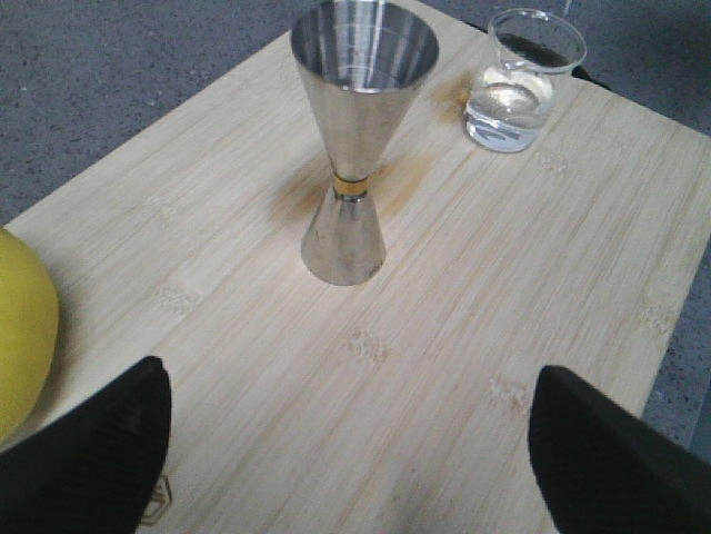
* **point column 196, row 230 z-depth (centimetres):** 26.4
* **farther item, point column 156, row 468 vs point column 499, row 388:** point column 499, row 388
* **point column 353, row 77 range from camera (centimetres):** 18.9
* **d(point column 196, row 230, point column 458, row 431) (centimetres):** 15.0
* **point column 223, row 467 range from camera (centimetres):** 20.4
